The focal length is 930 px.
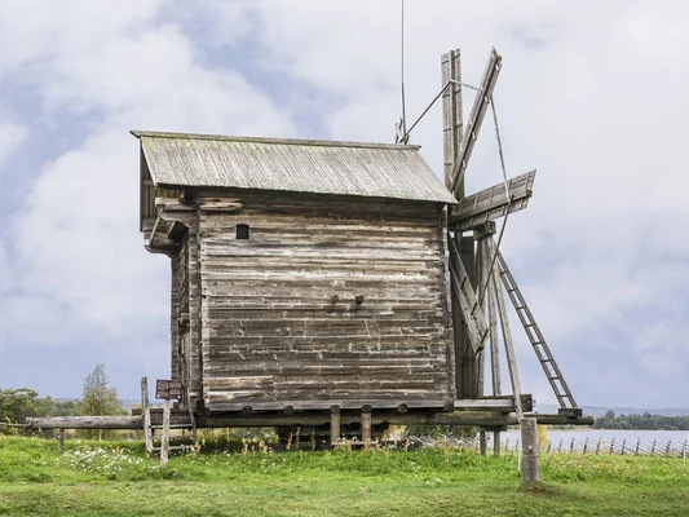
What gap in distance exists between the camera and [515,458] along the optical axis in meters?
25.8

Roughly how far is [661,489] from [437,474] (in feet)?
15.6

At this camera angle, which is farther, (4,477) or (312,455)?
(312,455)

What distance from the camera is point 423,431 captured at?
52.5 m

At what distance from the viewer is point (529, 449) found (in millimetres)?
17627

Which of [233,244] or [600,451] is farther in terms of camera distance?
[600,451]

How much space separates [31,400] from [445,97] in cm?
2910

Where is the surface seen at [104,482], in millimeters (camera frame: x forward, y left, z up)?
(19028, 4901, -4572)

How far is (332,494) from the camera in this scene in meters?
17.5

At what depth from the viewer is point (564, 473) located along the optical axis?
21.2 m

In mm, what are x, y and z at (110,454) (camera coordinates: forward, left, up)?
(23980, 6011, -5031)

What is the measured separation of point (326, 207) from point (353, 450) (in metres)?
6.84

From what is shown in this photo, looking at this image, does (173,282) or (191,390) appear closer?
(191,390)

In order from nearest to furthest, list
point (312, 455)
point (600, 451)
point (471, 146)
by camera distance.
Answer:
point (312, 455) → point (471, 146) → point (600, 451)

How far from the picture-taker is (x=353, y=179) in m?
27.7

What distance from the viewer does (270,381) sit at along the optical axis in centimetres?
2528

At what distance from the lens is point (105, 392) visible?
42118 millimetres

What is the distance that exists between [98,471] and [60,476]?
124 cm

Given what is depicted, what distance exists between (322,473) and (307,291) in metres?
6.26

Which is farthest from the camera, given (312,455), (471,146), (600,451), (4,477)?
(600,451)

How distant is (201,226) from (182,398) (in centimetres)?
693

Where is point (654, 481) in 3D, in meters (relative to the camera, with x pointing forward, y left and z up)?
(21.32, -7.08, -5.09)

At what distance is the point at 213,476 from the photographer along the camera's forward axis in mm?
20232
